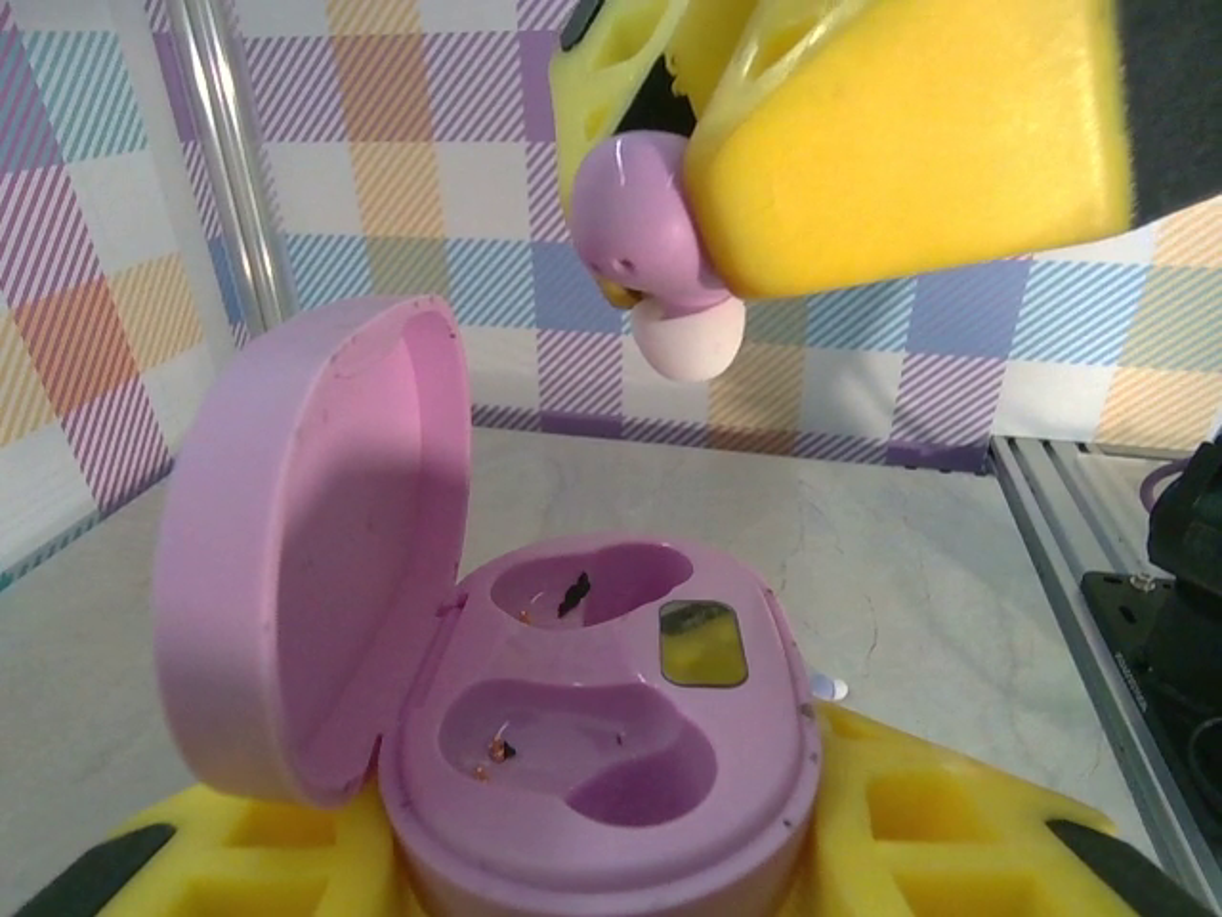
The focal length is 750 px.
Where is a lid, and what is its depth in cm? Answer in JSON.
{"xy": [316, 520], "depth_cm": 6.9}
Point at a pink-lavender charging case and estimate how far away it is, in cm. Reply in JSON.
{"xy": [329, 658], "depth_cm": 7.1}
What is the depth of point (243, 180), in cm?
72.5
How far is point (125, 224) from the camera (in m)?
0.63
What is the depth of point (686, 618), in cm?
8.1
